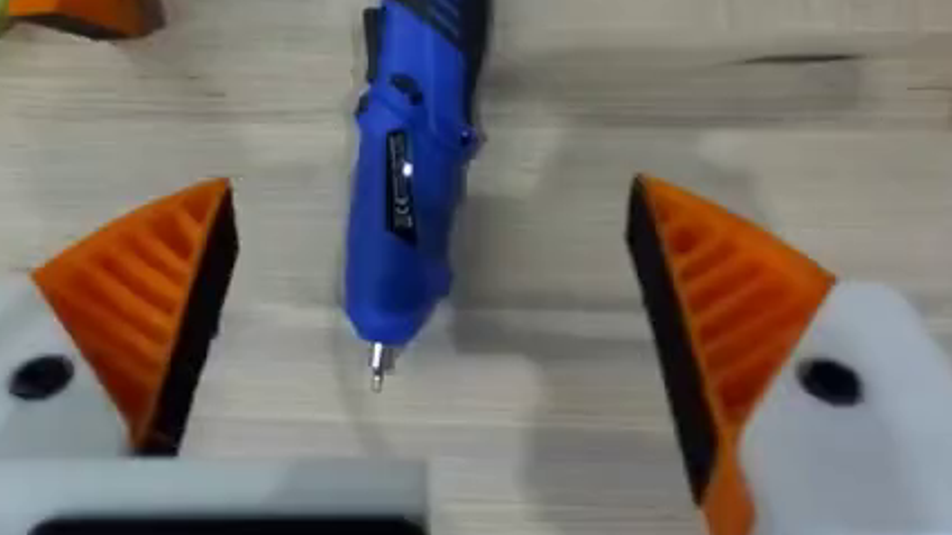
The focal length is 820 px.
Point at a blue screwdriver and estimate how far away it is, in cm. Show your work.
Pixel: (427, 25)
Edge pixels: (360, 136), (476, 146)
Apparent size = √((476 - 360)² + (146 - 136)²) = 116 px
Actual size ≈ 5.2 cm
Depth = focal length × actual size / apparent size = 820 × 5.2 / 116 = 36.8 cm
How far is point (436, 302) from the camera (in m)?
0.371
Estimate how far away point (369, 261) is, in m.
0.356
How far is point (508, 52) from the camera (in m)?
0.392
